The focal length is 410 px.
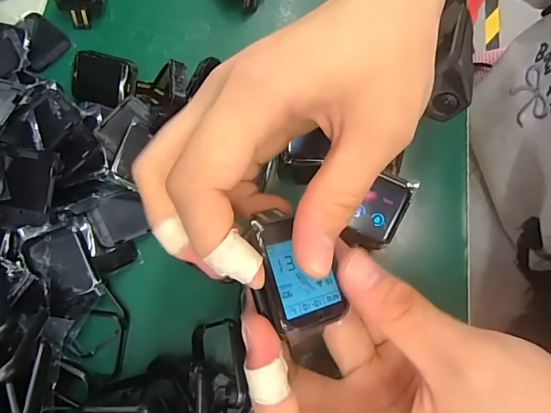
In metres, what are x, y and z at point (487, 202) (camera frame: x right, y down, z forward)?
(0.177, -0.003, 0.356)

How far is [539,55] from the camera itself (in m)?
0.289

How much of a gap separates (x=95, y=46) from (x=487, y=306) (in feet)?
1.170

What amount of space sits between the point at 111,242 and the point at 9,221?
0.053 meters

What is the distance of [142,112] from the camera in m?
0.258

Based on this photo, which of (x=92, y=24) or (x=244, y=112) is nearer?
(x=244, y=112)

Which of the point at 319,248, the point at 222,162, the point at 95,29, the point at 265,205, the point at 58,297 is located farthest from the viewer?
the point at 95,29

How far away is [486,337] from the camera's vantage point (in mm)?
141

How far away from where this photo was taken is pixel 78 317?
0.218 m

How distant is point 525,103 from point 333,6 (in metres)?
0.214

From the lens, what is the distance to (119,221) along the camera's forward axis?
0.236 metres

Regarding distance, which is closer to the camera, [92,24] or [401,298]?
[401,298]

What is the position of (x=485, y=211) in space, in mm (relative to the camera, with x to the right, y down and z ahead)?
(174, 4, 355)

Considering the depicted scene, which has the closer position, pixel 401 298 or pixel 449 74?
pixel 401 298

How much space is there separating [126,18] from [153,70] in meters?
0.047

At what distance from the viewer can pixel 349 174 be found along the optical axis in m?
0.140

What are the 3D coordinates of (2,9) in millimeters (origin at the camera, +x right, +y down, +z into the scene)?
(-189, -136, 273)

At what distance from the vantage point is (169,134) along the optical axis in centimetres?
14.5

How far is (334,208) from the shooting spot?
142 mm

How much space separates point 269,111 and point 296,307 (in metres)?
0.070

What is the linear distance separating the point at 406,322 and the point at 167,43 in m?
0.238

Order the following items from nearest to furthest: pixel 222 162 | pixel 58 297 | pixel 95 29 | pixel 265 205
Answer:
pixel 222 162 < pixel 265 205 < pixel 58 297 < pixel 95 29

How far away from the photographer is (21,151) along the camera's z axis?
0.210 m
